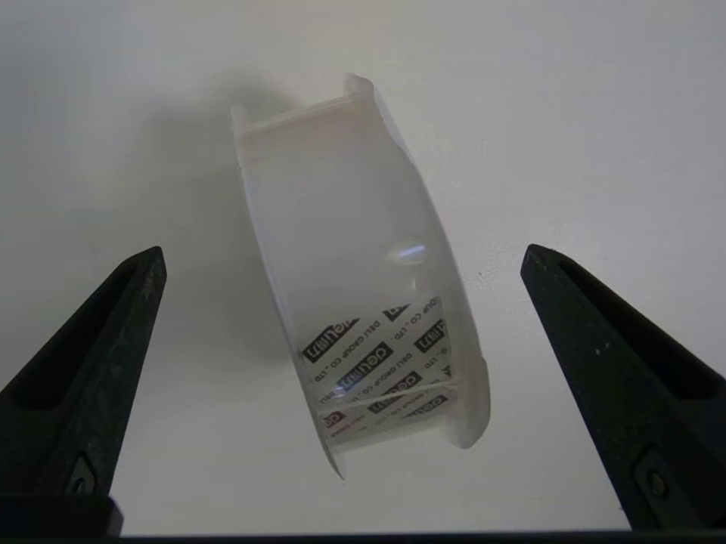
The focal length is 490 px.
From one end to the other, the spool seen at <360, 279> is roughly 80 mm.
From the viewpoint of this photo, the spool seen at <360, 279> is 99 mm away.
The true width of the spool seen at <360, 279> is 38 mm.
